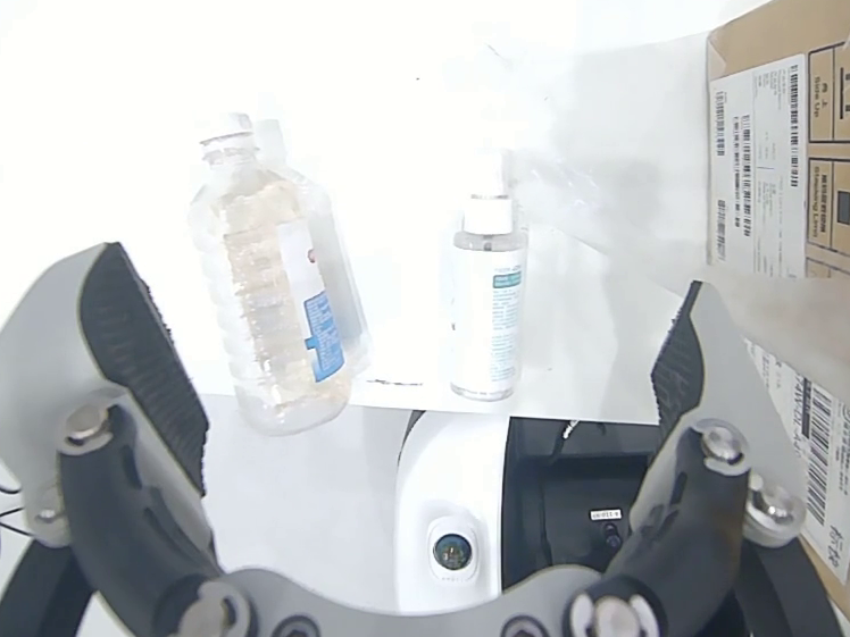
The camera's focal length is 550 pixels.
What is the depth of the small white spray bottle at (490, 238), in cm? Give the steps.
Real span ≈ 14.2 cm
Opposite edges: (481, 400), (495, 151)
Apparent span = √((495 − 481)² + (400 − 151)²) = 249 px
Distance = focal length × real span ÷ apparent span = 550 × 14.2 ÷ 249 = 31.4 cm
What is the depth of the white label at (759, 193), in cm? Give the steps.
Real span ≈ 8.9 cm
Opposite edges: (759, 68), (759, 273)
Apparent span = 273 − 68 = 205 px
Distance = focal length × real span ÷ apparent span = 550 × 8.9 ÷ 205 = 23.9 cm
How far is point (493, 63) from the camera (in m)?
0.308
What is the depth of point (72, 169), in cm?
35.9
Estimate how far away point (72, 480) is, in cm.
8.1
